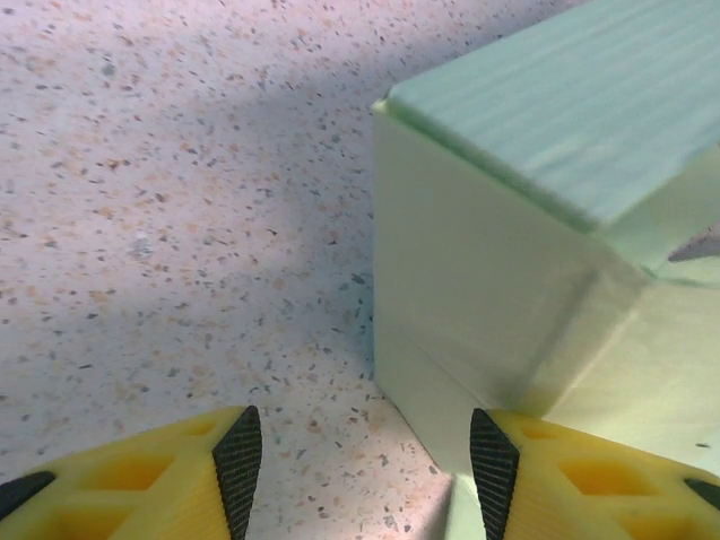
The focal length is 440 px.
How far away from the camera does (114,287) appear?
0.14 metres

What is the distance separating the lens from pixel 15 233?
0.439 feet

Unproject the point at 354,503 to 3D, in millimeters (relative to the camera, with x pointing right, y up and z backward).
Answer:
(-2, -72, -135)

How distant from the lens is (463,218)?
0.219 ft

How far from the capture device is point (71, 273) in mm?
134

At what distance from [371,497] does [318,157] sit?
12.1 cm

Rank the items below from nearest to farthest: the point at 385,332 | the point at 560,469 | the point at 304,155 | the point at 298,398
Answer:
the point at 560,469, the point at 385,332, the point at 298,398, the point at 304,155

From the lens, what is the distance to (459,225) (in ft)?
0.23

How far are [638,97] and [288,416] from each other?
0.12 metres

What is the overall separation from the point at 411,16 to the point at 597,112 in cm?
17.4

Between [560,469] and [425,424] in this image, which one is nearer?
[560,469]

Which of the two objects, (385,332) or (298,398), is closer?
(385,332)

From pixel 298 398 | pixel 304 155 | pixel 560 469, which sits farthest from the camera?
pixel 304 155

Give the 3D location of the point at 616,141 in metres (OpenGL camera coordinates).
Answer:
(0.035, 0.017, -0.059)

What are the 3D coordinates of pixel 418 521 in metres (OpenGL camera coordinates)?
(0.019, -0.079, -0.138)

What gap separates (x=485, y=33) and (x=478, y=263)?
0.629ft

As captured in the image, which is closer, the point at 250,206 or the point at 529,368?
the point at 529,368

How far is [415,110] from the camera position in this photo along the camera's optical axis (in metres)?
0.07

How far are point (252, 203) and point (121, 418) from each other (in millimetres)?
79

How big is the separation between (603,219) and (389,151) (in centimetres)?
3.4

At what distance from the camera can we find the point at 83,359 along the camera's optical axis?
0.420 ft

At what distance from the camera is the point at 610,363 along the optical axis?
0.07 m

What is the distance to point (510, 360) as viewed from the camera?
3.09 inches
